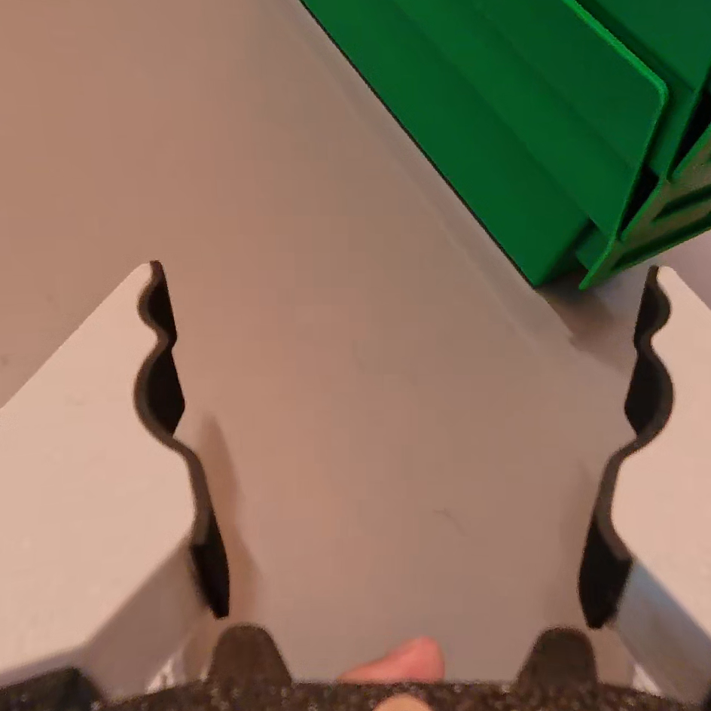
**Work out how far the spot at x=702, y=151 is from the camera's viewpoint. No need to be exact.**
About 0.16 m

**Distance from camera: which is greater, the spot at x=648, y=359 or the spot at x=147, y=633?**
The spot at x=648, y=359

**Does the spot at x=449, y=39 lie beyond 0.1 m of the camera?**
Yes

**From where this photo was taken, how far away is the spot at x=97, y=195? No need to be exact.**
About 0.23 m

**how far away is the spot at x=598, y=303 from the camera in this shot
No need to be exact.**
About 0.25 m

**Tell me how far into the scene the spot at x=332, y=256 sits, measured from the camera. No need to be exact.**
About 0.24 m

